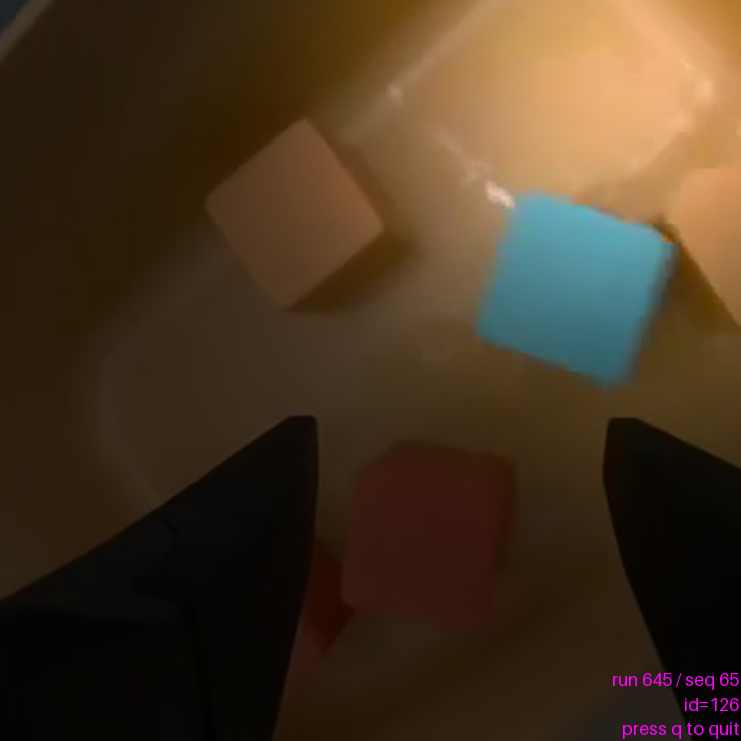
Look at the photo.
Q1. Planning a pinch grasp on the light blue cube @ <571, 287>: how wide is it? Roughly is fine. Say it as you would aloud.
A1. three centimetres

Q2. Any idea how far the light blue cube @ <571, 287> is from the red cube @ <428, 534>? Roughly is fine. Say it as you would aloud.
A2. six centimetres

